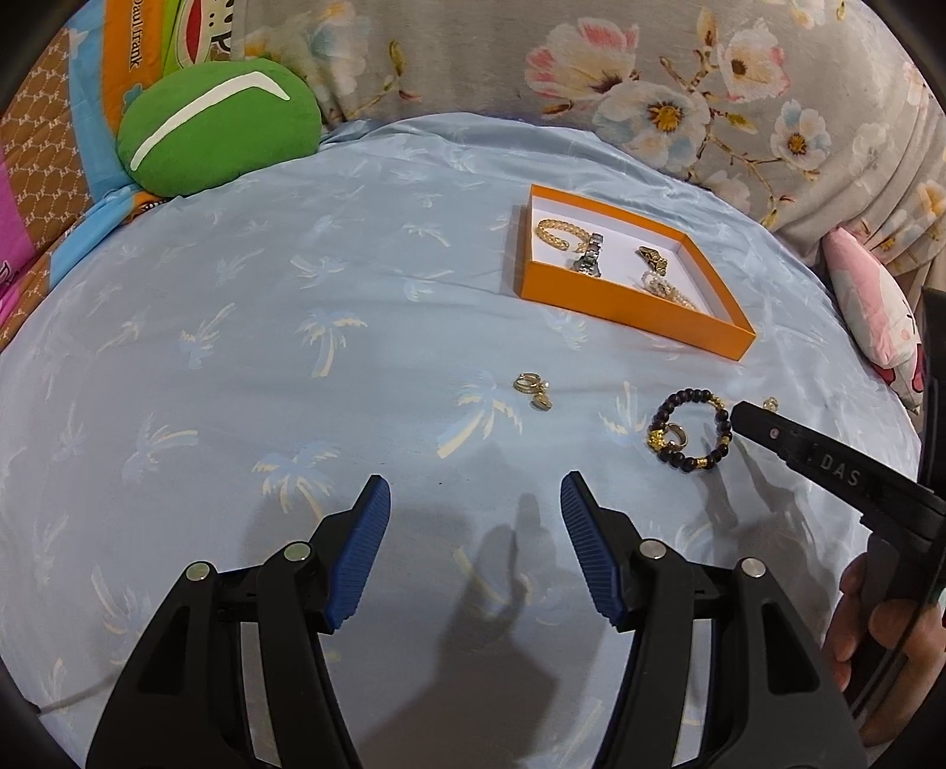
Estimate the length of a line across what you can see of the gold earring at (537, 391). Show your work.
Physical span ≈ 2.5 cm
Edges: (519, 375), (552, 405)
Apparent span = √((552 - 519)² + (405 - 375)²) = 45 px
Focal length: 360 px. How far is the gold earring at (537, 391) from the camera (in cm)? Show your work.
Distance from the camera = focal length · physical span / apparent span = 360 · 2.5 / 45 = 20.0 cm
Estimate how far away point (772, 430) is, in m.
0.144
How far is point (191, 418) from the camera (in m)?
0.146
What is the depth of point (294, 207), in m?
0.319
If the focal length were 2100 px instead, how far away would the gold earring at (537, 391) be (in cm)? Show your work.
Distance from the camera = focal length · physical span / apparent span = 2100 · 2.5 / 45 = 116.7 cm
